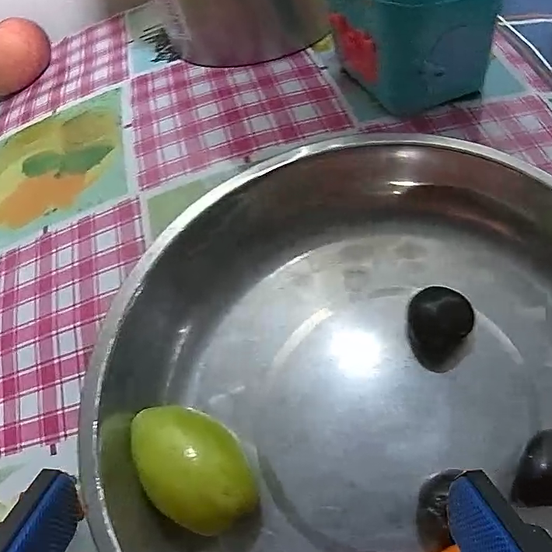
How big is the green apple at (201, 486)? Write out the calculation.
Physical size ~ 4.9 cm
Opposite edges: (162, 407), (223, 530)
Size in pixels = sqrt((223 - 162)**2 + (530 - 407)**2) = 137 px
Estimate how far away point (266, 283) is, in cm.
21.1
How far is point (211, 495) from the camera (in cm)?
15.2
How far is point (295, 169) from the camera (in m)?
0.196
